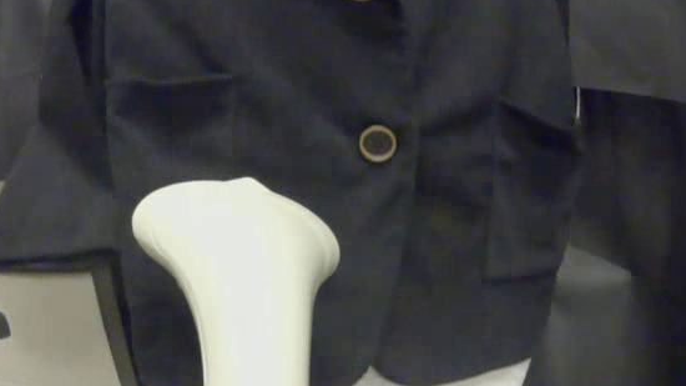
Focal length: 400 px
[request] The point at 555,171 or the hanging dark buttoned jacket at 314,104: which one is nearer the camera? Tell me briefly.
[reply] The hanging dark buttoned jacket at 314,104 is closer to the camera.
[request] What distance is the point at 54,58 from the camera at? Report lengths in millimetres. Tell me briefly.
[reply] It's roughly 246 mm from the lens.
[request] which is deeper the cream plastic garment steamer or the point at 444,91
Tell me briefly.
[reply] That's the point at 444,91.
